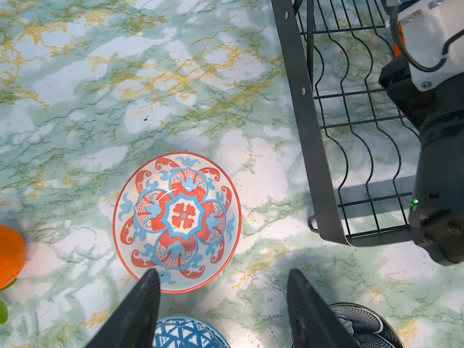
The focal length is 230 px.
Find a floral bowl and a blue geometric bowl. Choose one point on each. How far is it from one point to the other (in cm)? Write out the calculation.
Floral bowl: at (177, 213), depth: about 27.4 cm
Blue geometric bowl: at (188, 344), depth: about 19.7 cm
Difference across the image: about 8.8 cm
Depth difference = 27.4 - 19.7 = 7.7 cm
Total distance = sqrt(difference across the image^2 + depth difference^2) = sqrt(8.8^2 + 7.7^2) = 11.7 cm
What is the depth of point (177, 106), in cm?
31.0
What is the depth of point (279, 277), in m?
0.27
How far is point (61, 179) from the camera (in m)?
0.28
